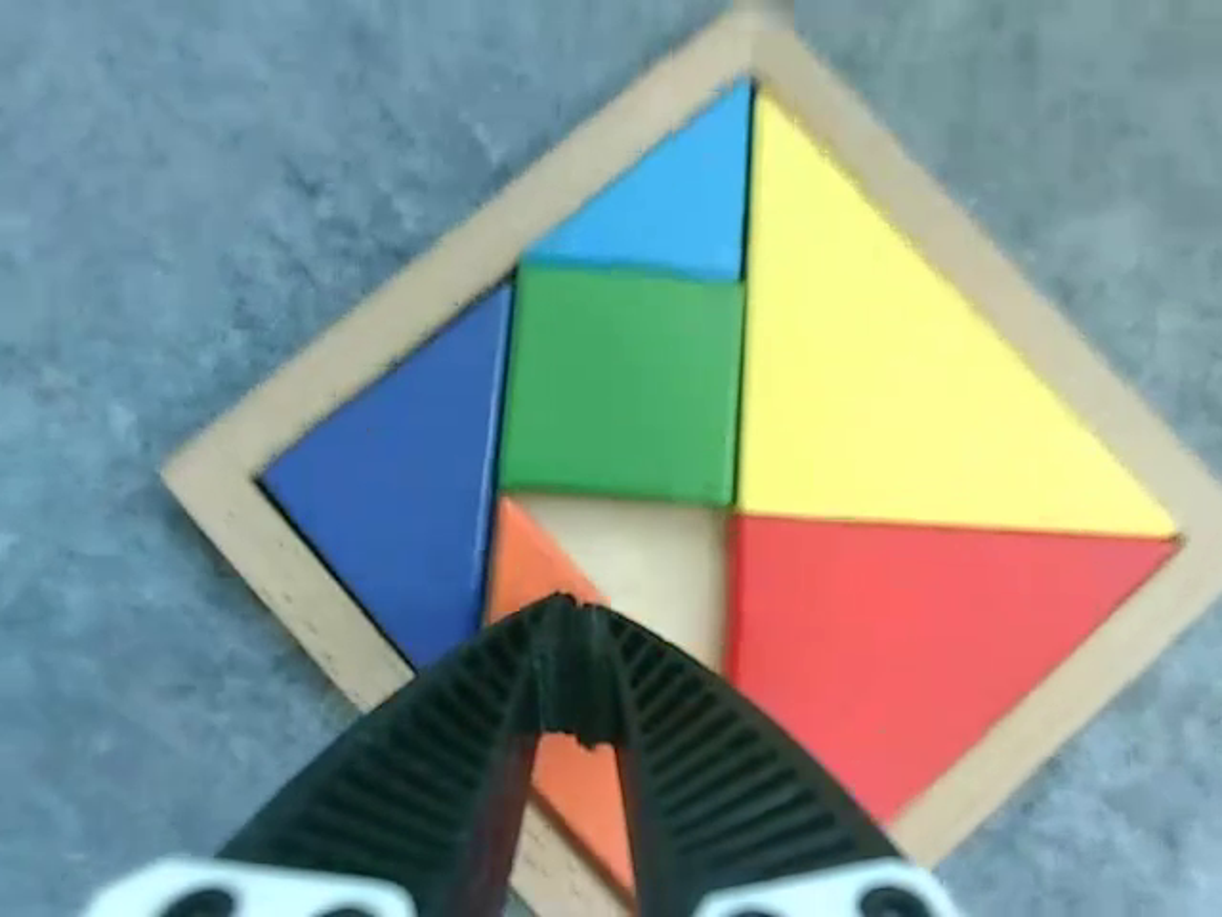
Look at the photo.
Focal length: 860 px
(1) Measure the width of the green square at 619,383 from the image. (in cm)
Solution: 3.5 cm
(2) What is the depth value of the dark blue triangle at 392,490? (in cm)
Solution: 12.8 cm
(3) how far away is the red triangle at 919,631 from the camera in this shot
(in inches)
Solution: 5.1 in
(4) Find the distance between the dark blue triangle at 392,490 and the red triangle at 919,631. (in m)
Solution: 0.082 m
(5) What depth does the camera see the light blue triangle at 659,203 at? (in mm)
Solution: 135 mm
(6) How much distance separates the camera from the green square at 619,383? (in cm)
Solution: 13.1 cm
